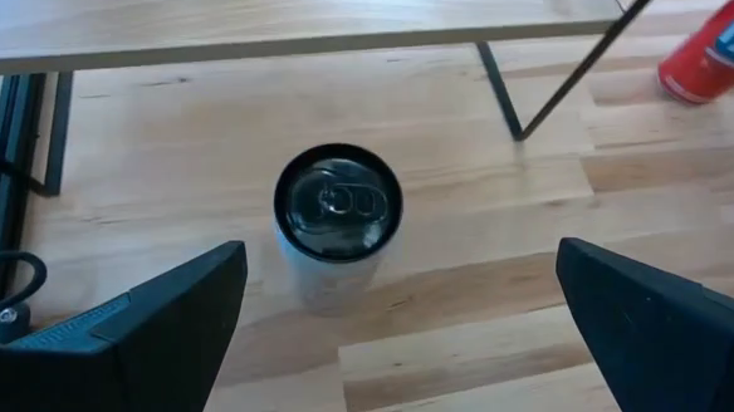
How far laterally do the gripper fingers have to travel to be aligned with the red can? Measure in millimetres. Format: JSON Use signs: + is right.
Answer:
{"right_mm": 315}
How much approach distance remains between the fingertips and the red can? Measure in millimetres. Format: JSON
Answer:
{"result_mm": 297}
As viewed from the wrist camera, by how much is the red can above or below the gripper's line? Measure in millimetres. Format: JSON Use signs: + is down.
Answer:
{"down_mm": -41}
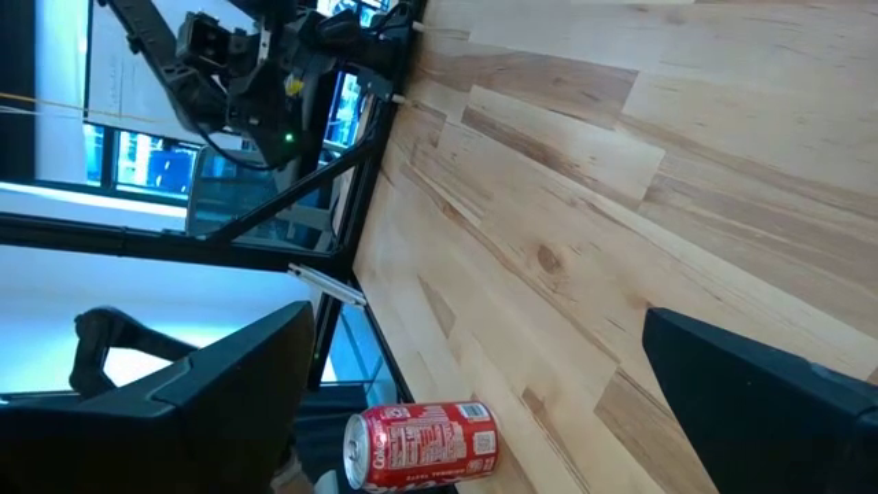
How far laterally do the gripper fingers have to travel to be aligned with the red can? Measure in millimetres. Format: JSON Count right as positive.
Answer:
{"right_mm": -32}
How much approach distance remains between the fingertips and the red can? Measure in millimetres. Format: JSON
Answer:
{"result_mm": 174}
As viewed from the wrist camera, by how much is the red can above or below the gripper's line? Measure in millimetres. Format: JSON Count down as positive.
Answer:
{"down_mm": 212}
